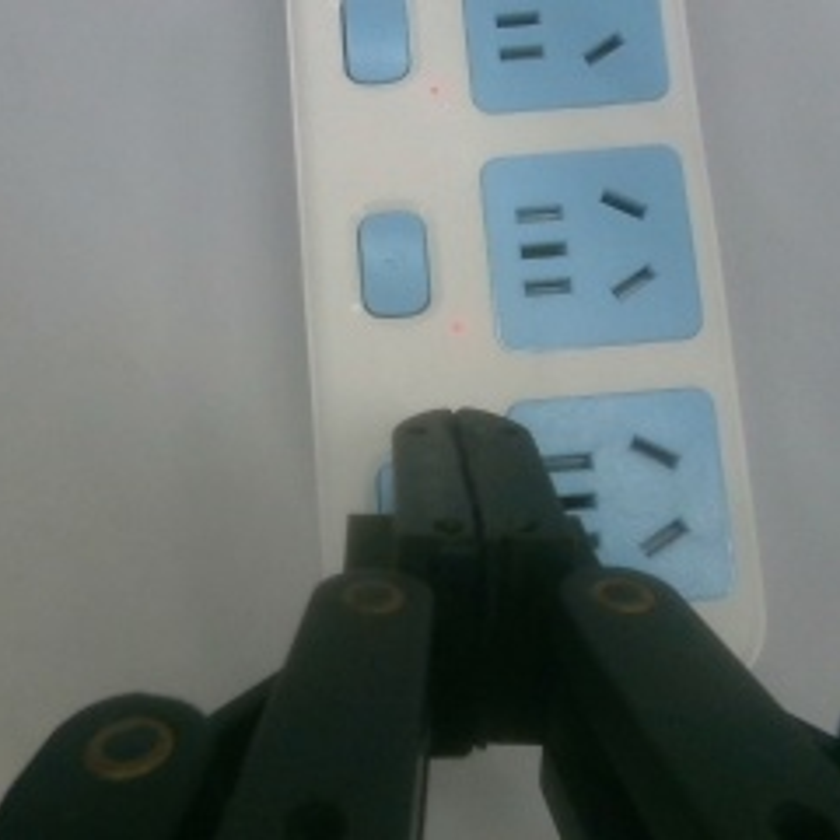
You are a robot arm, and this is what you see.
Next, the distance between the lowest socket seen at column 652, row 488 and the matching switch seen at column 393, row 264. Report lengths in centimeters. 5.7
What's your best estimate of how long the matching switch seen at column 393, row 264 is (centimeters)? 1.9
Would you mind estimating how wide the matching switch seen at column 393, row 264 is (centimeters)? 1.1
